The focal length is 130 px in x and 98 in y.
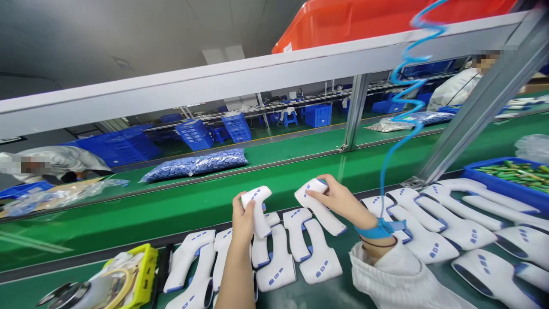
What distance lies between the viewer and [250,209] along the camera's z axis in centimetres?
31.5

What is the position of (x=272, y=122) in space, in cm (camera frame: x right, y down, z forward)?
(10.9, -157.4, 472.8)

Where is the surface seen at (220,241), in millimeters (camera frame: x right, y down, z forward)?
(-135, 313, 368)

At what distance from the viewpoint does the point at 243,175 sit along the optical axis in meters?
0.622

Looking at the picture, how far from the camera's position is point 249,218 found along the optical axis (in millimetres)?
298

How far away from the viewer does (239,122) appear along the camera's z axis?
3106mm

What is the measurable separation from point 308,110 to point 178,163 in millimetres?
3794

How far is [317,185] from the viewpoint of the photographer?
30.3cm

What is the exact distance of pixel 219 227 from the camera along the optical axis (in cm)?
41.0

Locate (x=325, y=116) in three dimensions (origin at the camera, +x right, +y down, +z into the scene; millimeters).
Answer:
(1443, -1344, 3406)

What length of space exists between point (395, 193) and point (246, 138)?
3.381 m

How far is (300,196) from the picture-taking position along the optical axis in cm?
32.2

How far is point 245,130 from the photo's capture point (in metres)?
3.452

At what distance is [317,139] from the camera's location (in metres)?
1.031
